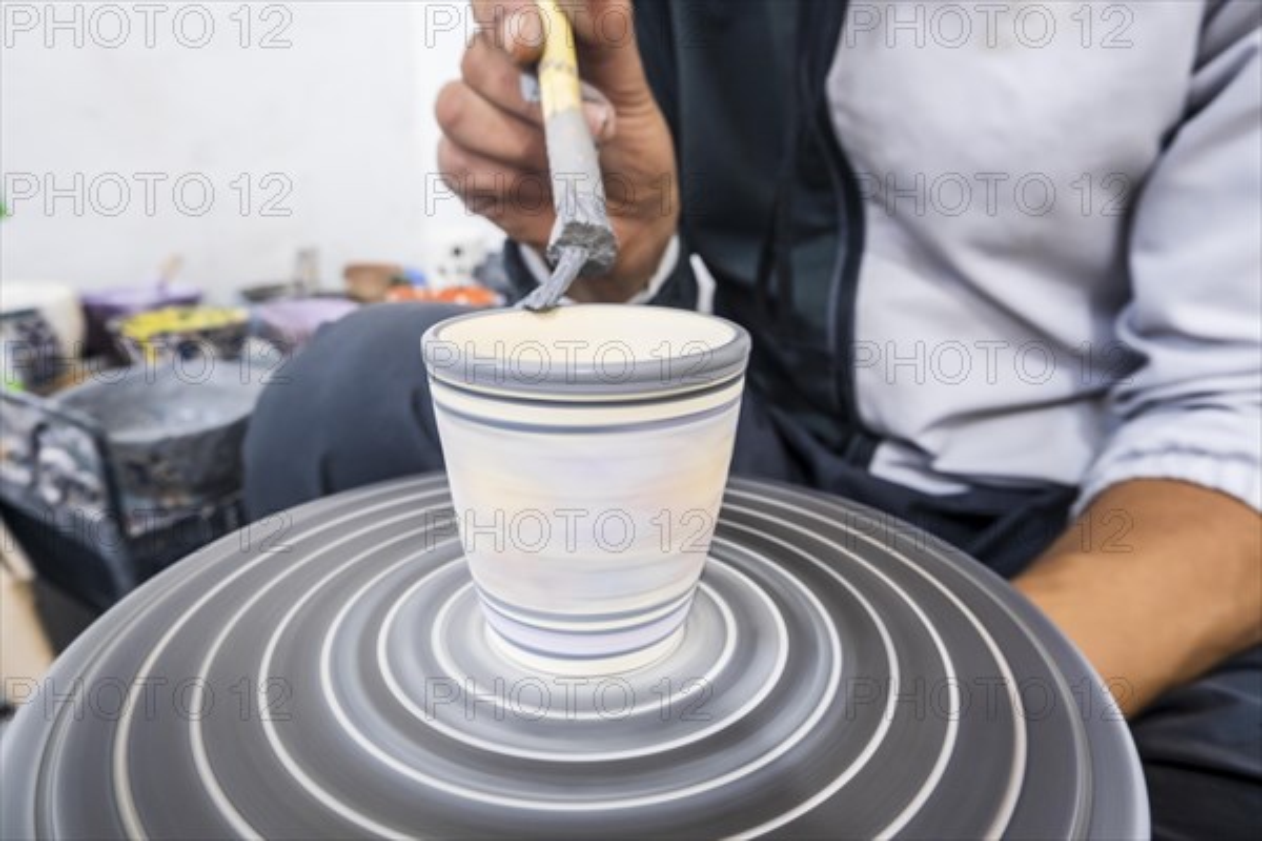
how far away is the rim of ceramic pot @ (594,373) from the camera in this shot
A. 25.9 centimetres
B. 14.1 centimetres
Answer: A. 25.9 centimetres
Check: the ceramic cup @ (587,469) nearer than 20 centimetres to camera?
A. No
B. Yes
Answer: A. No
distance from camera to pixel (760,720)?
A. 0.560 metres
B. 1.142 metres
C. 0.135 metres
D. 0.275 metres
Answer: D. 0.275 metres
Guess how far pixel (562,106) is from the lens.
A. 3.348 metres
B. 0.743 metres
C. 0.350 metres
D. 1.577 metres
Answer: C. 0.350 metres
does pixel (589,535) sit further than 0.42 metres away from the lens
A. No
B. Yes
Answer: A. No
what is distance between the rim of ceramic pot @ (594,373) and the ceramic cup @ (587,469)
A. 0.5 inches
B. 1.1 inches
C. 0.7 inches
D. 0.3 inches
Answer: B. 1.1 inches
